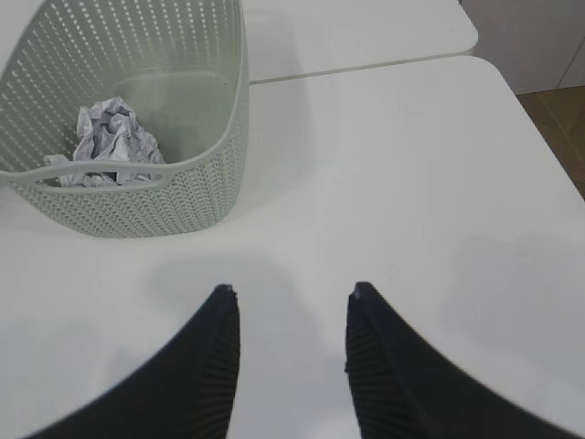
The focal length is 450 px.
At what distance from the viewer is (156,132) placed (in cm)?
37.9

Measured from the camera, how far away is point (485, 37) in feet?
3.637

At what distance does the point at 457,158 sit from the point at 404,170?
0.044 metres

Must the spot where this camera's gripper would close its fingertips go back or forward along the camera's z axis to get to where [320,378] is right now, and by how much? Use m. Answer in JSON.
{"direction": "forward", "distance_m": 0.143}

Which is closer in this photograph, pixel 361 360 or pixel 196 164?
pixel 361 360

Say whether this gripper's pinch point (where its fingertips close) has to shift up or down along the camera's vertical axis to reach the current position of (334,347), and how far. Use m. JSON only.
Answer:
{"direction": "down", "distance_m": 0.063}

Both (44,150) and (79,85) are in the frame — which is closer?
(44,150)

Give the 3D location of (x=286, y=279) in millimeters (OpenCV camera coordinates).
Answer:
(-5, 52, 301)

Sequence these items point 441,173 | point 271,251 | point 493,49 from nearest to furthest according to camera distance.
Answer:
point 271,251 → point 441,173 → point 493,49

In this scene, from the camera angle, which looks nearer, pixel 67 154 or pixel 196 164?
pixel 196 164

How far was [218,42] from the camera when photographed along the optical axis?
0.400 metres

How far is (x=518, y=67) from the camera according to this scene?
47.50 inches

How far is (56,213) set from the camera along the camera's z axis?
27.8cm

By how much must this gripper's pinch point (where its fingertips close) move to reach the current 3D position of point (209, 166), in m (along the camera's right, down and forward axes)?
(-0.047, -0.045, 0.134)

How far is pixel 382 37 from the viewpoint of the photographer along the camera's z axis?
447 millimetres

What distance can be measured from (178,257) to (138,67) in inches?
7.94

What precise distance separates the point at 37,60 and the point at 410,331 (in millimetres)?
339

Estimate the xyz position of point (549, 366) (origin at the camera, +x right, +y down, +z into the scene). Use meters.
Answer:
(0.149, 0.096, 0.263)

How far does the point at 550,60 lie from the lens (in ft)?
3.953

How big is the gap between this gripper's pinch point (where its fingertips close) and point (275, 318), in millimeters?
173

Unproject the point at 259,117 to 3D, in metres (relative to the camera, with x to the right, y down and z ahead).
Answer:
(-0.031, -0.074, 0.390)

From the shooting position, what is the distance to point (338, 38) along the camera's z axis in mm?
449

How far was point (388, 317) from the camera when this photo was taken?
0.316 ft

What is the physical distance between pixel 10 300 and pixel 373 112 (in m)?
0.307

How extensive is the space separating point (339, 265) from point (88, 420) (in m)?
0.250

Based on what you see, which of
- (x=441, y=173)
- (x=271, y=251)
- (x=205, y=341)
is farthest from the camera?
(x=441, y=173)

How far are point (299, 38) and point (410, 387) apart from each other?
426mm
